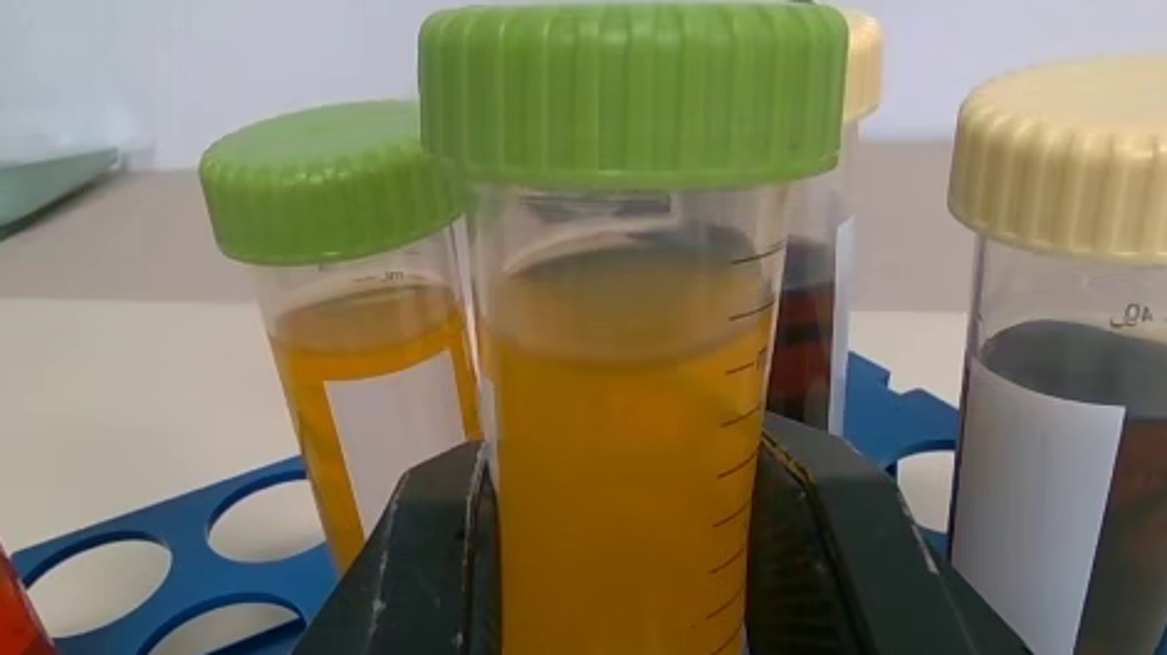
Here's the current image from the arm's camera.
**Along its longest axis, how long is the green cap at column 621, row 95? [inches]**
1.2 inches.

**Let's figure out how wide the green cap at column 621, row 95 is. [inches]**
0.5 inches.

